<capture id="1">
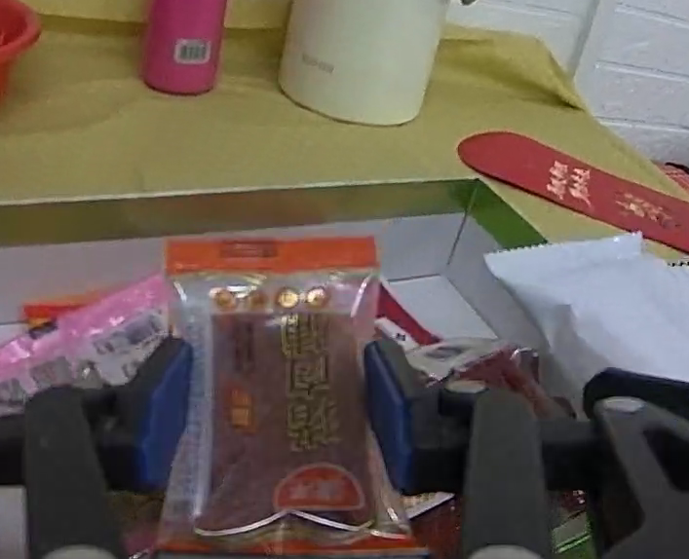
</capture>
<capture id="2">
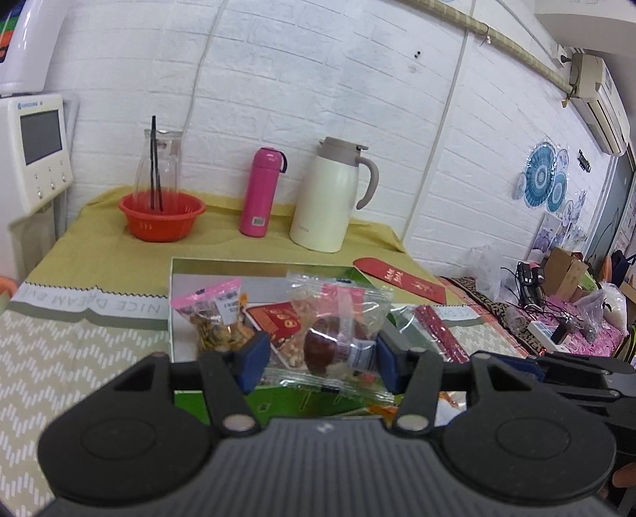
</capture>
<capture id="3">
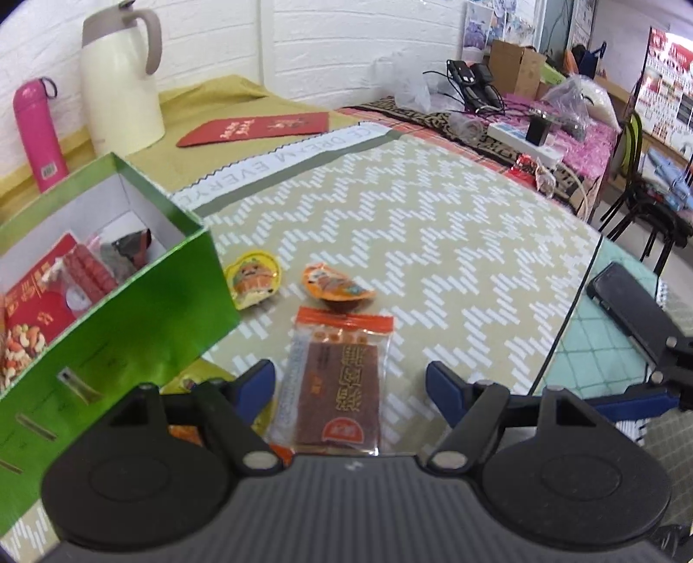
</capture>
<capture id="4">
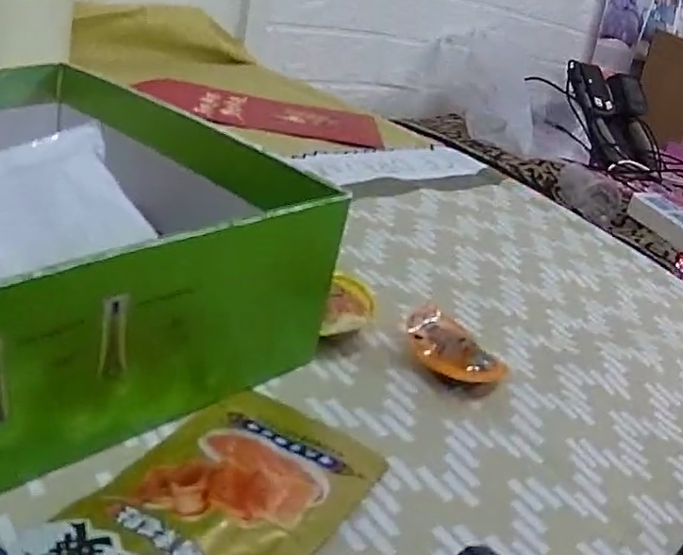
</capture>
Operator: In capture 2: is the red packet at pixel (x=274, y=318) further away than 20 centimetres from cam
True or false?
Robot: true
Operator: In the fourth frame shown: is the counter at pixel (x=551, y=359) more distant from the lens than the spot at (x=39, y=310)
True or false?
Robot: true
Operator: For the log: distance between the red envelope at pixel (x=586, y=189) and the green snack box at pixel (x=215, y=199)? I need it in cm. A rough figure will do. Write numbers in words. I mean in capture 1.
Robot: thirty-seven centimetres
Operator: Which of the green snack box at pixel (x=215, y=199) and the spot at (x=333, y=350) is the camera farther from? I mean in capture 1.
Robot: the green snack box at pixel (x=215, y=199)
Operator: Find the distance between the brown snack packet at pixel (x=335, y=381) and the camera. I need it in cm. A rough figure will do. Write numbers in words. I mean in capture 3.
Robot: fifteen centimetres
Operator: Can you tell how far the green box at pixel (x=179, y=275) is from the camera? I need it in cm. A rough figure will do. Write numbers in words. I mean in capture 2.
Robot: thirty-five centimetres
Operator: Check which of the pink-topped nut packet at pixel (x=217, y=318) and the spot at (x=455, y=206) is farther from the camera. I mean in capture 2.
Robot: the spot at (x=455, y=206)
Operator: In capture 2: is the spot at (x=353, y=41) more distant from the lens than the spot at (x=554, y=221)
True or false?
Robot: false
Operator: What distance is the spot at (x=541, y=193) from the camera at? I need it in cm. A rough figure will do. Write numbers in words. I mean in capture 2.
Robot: one hundred nine centimetres
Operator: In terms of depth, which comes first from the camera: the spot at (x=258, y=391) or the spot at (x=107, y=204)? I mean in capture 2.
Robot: the spot at (x=258, y=391)
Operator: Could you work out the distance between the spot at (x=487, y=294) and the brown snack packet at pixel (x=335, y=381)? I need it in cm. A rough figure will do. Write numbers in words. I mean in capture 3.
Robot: twelve centimetres
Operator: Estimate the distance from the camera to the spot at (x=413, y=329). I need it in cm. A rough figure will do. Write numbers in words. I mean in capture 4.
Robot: twenty-eight centimetres
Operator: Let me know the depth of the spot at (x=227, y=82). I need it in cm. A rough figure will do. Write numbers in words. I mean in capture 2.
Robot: fifty-four centimetres
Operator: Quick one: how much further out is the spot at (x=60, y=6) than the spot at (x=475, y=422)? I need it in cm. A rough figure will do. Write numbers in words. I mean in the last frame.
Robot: twenty-eight centimetres
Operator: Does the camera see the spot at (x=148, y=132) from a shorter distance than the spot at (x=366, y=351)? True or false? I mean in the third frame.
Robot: false
